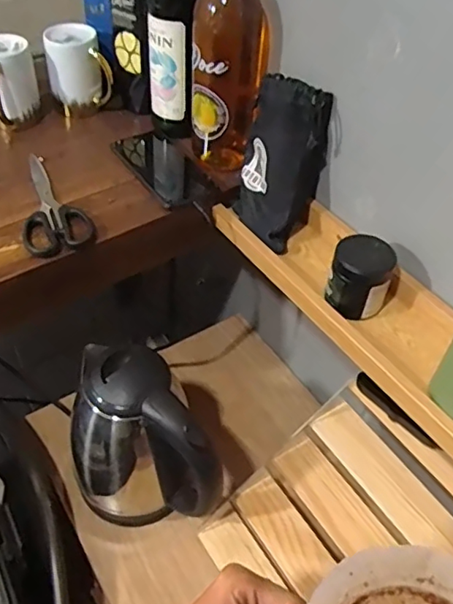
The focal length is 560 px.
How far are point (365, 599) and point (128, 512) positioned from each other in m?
0.448

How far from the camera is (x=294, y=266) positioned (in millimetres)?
632

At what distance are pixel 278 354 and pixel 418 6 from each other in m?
0.516

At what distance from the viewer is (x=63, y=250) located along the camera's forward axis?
1.880ft

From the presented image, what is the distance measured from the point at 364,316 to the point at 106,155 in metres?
0.370

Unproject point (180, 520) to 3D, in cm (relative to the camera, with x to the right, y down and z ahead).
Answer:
(-5.9, 27.7, 71.8)

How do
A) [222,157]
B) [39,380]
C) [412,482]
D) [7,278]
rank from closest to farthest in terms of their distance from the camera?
[7,278]
[412,482]
[222,157]
[39,380]

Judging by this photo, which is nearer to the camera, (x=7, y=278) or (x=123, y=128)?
(x=7, y=278)

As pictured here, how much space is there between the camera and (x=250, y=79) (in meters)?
0.601

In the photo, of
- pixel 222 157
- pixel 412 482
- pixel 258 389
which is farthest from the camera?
pixel 258 389

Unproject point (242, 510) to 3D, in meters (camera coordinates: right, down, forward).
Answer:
(0.018, 0.251, 0.685)

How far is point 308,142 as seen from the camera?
0.580m

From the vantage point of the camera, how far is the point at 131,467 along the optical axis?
2.214ft

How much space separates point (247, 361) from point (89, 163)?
0.388 m

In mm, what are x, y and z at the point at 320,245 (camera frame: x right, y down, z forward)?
(107, -66, 646)

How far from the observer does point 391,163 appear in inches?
24.46

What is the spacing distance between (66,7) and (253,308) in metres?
0.550

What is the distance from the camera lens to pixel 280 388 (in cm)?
86.2

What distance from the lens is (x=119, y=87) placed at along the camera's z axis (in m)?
0.746

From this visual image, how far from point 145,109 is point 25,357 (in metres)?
0.741

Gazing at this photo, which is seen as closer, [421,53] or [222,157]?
[421,53]

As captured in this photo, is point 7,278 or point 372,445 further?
point 372,445

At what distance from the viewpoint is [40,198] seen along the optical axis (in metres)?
0.624
